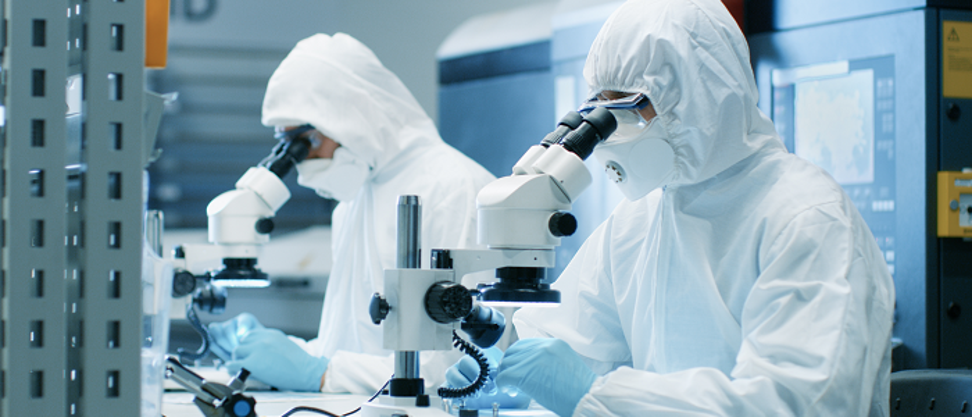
> Which has more distance from the camera: the white face mask at 639,160 or the blue latex glove at 278,360?
blue latex glove
> Would you say the eyeglasses at 615,103 or the microscope at 236,236 is farther from the camera?
microscope
> Estimate the physical length of the microscope at 236,236 from the picture. Give it in feet. Leave out the unit.
1.5
> Looking at the blue latex glove at 278,360, how wide is it? Give it in feet. Leave out the unit.
0.3
> I'm wondering how far the white plastic housing at 520,211 is from the white face mask at 639,160. Give it in feet. Leave out the unit.
0.8
> What distance is the white plastic housing at 520,211 from the camera at? Give it in feet. Leave out the unit.
4.7
